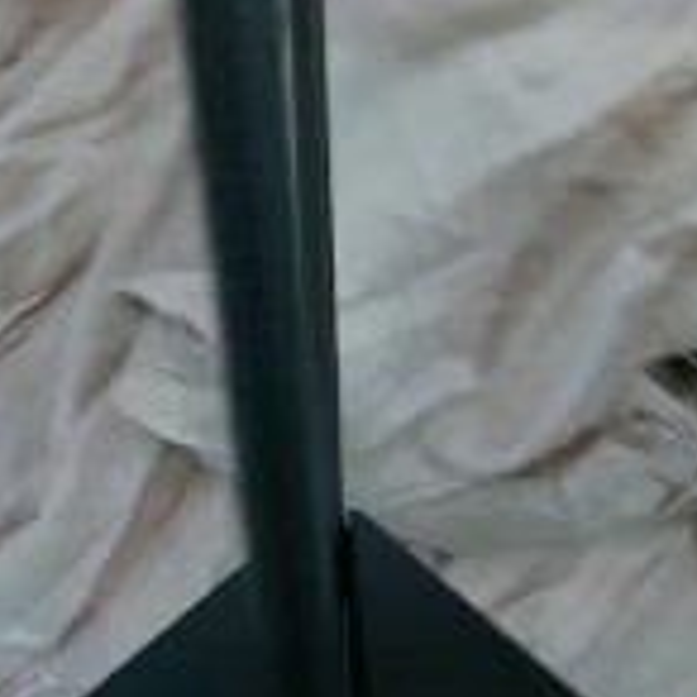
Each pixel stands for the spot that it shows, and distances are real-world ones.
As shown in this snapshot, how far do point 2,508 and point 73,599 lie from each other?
0.039 metres

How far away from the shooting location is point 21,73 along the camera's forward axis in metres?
0.362

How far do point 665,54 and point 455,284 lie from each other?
99 mm

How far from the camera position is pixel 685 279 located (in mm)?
365

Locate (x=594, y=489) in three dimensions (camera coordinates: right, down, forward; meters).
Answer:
(0.081, 0.047, 0.382)

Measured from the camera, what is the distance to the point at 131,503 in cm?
37.7

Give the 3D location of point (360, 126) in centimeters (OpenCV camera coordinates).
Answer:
(0.4, -6.8, 35.6)

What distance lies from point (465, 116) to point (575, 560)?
155mm

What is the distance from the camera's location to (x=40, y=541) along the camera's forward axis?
376 millimetres

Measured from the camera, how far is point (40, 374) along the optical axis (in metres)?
0.370

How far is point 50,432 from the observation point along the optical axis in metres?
0.372

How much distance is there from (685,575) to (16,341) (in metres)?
0.242

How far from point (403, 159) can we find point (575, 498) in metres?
0.126

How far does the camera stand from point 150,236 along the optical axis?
364 mm

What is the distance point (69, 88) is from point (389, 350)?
5.15 inches

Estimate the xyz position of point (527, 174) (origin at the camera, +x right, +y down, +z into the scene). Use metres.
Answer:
(0.055, -0.054, 0.360)

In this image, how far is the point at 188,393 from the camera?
364 millimetres

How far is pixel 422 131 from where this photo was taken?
1.165 ft
